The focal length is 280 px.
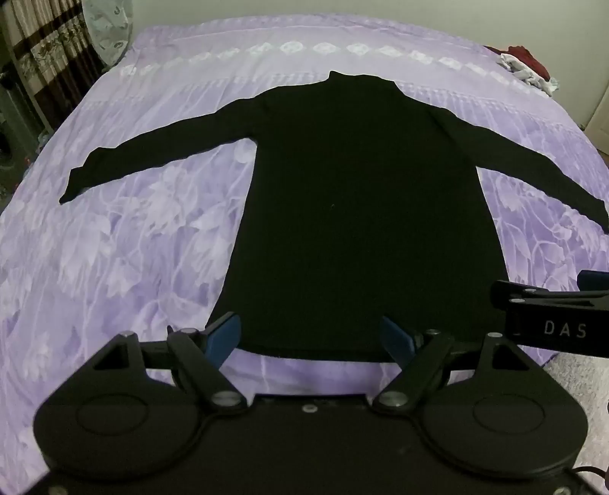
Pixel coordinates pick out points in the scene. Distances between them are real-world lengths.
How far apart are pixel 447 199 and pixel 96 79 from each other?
6.256 feet

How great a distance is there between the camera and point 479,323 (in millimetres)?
295

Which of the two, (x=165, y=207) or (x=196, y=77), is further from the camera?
(x=196, y=77)

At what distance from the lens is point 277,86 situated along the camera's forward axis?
0.54m

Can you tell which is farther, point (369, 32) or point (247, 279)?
point (369, 32)

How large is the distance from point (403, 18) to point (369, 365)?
1650 mm

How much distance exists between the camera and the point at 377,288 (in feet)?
1.03

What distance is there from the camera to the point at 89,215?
1.180ft

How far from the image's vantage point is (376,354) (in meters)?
0.28

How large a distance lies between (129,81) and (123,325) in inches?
30.38

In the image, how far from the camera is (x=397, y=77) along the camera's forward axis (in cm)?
57.9

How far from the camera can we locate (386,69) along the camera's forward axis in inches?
23.46

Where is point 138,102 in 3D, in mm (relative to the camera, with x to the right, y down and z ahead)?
(-436, -368, 546)

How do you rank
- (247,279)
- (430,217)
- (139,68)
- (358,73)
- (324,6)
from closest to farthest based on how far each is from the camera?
(247,279)
(430,217)
(358,73)
(139,68)
(324,6)

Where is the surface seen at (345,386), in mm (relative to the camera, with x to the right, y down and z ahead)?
(35, 141, 264)

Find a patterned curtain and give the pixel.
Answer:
(42, 57)

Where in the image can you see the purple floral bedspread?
[113,247]

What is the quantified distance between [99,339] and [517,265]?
0.57 metres

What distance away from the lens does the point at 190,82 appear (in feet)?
1.91
